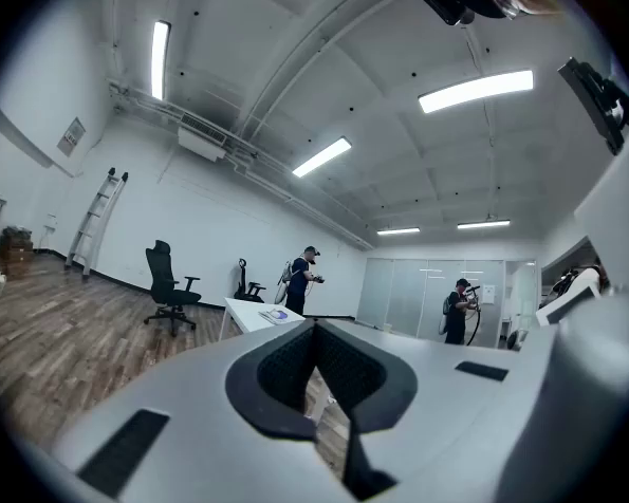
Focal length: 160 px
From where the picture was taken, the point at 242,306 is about 113.7 cm away.
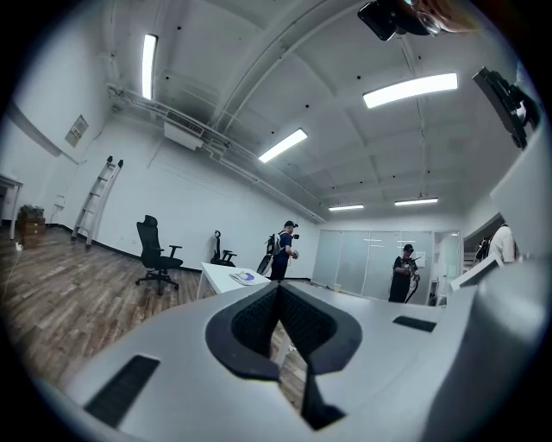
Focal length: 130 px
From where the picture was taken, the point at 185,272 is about 251.6 cm away.
